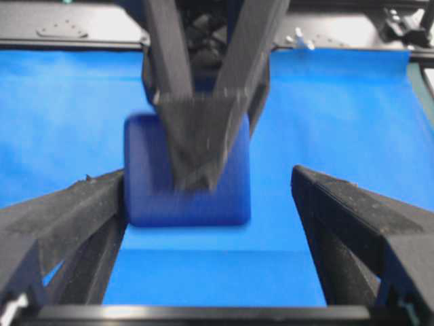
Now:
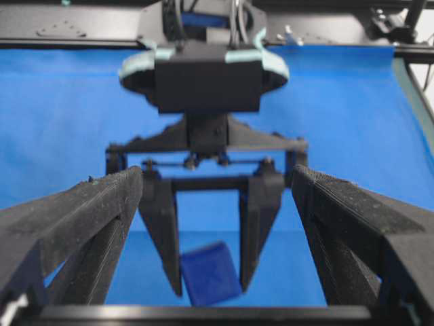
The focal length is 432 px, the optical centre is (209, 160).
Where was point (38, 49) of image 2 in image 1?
[39, 50]
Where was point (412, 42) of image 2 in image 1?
[427, 46]
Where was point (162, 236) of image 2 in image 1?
moved
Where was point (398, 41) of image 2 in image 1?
[412, 44]
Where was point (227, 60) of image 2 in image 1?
moved
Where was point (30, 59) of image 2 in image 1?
[29, 61]
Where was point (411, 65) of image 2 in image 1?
[426, 71]
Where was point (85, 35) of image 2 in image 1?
[87, 36]
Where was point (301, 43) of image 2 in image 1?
[312, 47]
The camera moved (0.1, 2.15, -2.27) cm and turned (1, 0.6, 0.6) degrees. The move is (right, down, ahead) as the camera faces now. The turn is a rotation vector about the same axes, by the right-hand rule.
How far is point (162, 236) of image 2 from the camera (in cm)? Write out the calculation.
In image 1: it moved, so can't triangulate
Depth by eye ≈ 27.3 cm
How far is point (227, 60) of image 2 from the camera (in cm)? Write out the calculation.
In image 1: it moved, so can't triangulate
Depth by eye ≈ 23.1 cm
